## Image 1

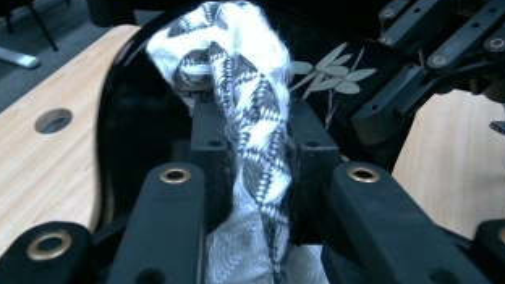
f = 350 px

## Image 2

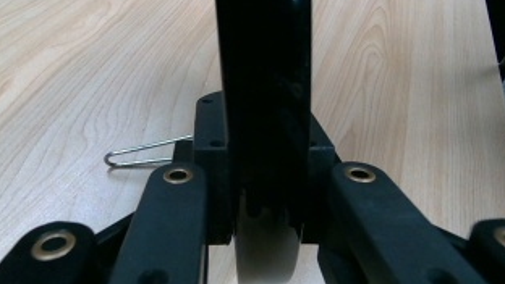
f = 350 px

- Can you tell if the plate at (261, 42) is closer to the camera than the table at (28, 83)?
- Yes
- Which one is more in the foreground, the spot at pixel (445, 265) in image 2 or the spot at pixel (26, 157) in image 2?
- The spot at pixel (445, 265) in image 2
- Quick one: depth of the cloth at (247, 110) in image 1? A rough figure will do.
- Roughly 85 millimeters
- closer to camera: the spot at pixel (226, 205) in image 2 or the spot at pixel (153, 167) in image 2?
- The spot at pixel (226, 205) in image 2
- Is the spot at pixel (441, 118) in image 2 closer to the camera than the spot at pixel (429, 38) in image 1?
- No
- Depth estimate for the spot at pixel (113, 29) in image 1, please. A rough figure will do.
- Roughly 604 millimeters
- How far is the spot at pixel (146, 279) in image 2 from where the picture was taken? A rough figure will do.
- Roughly 53 millimeters
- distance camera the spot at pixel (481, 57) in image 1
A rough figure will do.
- Roughly 174 millimeters
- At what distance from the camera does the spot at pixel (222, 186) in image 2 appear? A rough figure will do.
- Roughly 84 millimeters
